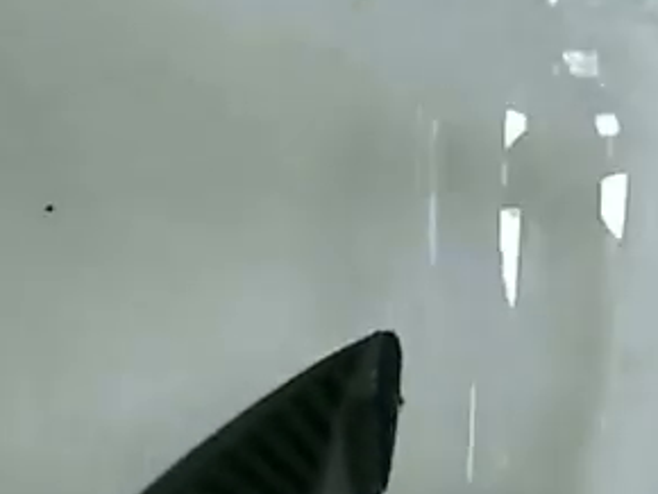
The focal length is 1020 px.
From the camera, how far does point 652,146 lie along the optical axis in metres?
0.155

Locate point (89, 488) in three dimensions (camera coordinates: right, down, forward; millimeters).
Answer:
(-38, 39, 172)

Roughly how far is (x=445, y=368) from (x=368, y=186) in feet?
0.106

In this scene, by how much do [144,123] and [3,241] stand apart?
2.8 cm

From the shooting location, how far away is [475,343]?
0.540 feet

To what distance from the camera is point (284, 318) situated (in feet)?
0.539

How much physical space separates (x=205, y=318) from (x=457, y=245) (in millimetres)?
41

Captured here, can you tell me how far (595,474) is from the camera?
0.169m

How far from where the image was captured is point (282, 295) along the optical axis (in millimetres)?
164

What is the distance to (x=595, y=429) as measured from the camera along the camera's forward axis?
0.167 m

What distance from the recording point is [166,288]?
0.542 ft

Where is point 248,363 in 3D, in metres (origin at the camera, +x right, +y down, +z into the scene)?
(-0.013, 0.019, 0.166)

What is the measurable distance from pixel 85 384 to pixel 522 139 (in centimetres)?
7.9

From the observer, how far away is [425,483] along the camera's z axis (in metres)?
0.171

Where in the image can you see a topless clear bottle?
[561,399]
